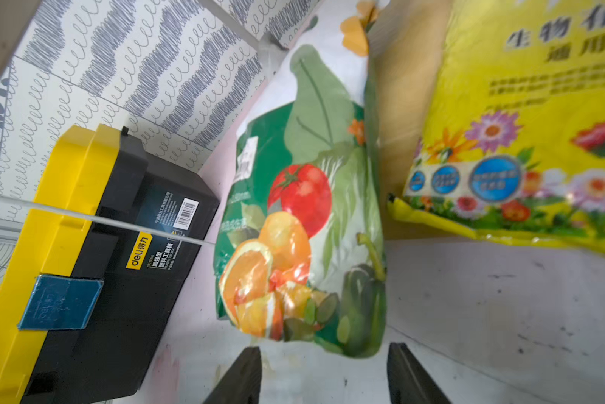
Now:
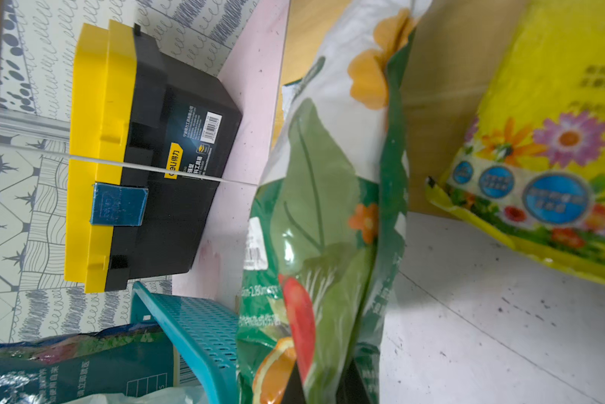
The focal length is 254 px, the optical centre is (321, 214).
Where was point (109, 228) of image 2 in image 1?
[42, 333]
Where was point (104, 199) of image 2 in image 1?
[46, 295]
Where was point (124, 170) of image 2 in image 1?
[79, 258]
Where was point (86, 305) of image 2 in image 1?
out of view
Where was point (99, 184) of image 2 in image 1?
[44, 277]
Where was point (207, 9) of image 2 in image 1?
[194, 119]
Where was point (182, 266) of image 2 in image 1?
[128, 385]
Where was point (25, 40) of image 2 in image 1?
[6, 144]
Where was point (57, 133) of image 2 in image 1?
[8, 235]
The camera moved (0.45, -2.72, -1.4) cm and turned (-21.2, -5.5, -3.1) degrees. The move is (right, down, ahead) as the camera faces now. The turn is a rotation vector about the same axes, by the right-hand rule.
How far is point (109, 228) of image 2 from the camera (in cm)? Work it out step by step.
In image 1: (42, 333)
Lens distortion: small, but non-square pixels can throw off triangulation
Estimated depth ≈ 36.4 cm
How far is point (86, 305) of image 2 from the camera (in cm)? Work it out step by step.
In image 1: out of view, so can't triangulate
Estimated depth ≈ 55.5 cm
